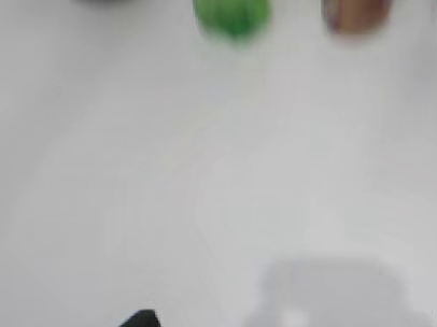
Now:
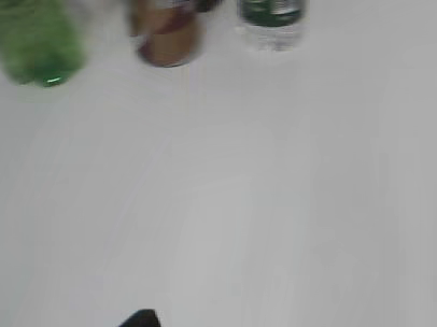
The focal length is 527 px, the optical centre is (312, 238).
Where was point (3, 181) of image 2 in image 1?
[189, 143]
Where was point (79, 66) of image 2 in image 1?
[267, 23]
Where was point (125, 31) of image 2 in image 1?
out of view
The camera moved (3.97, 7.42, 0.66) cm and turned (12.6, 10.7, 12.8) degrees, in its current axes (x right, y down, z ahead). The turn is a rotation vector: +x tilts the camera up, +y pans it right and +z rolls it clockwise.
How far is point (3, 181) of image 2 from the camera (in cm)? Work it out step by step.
In image 1: (189, 143)
Lens distortion: small
Corrected for the turn = (189, 143) rotated by (-12.6, -10.7, -12.8) degrees = (75, 300)
Parallax in y = 300 - 181 = 119 px
Pixels from centre = 300 - 238 = 62 px
Depth = (focal length * move down - pixels from centre * move ahead) / parallax = (527 * 7.42 - 62 * 0.66) / 119 = (3910.34 - 40.92) / 119 = 3869.42 / 119 = 32.5 cm
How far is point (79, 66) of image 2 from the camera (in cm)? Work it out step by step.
In image 1: (267, 23)
Lens distortion: small
Corrected for the turn = (267, 23) rotated by (-12.6, -10.7, -12.8) degrees = (138, 168)
Parallax in y = 168 - 66 = 102 px
Pixels from centre = 168 - 238 = -70 px
Depth = (focal length * move down - pixels from centre * move ahead) / parallax = (527 * 7.42 - (-70) * 0.66) / 102 = (3910.34 - (-46.2)) / 102 = 3956.54 / 102 = 38.8 cm
